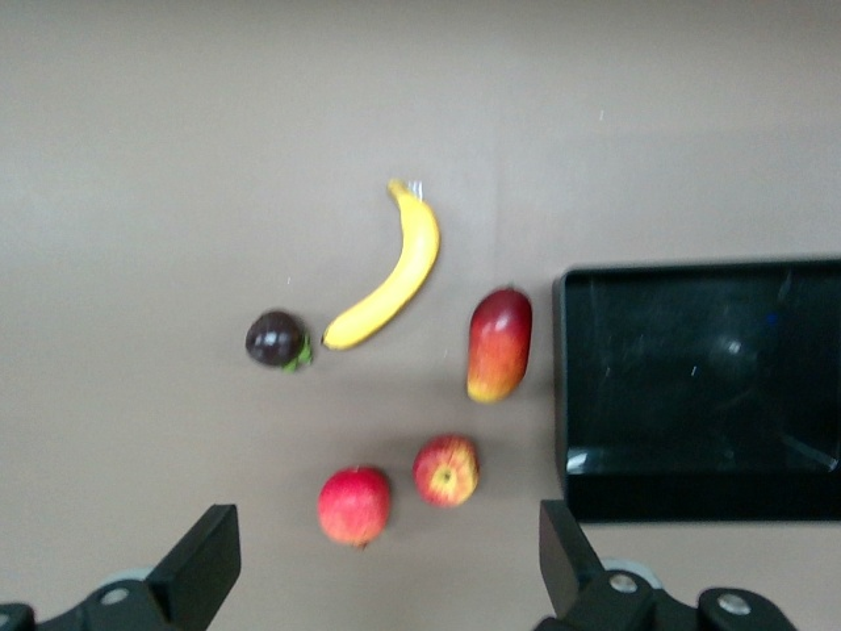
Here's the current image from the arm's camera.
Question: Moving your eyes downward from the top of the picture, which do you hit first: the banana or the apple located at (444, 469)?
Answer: the banana

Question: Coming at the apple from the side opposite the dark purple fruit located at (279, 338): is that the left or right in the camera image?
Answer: right

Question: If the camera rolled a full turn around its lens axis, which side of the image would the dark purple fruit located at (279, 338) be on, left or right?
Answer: left

